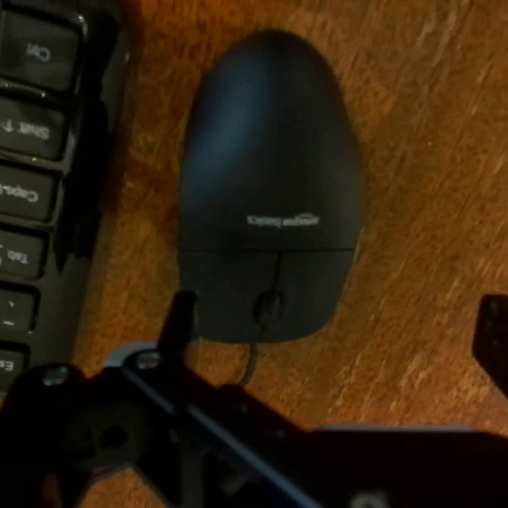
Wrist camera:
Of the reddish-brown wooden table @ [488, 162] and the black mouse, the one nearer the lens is the black mouse.
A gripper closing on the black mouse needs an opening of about 0.059m.
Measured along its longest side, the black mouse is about 0.105m.
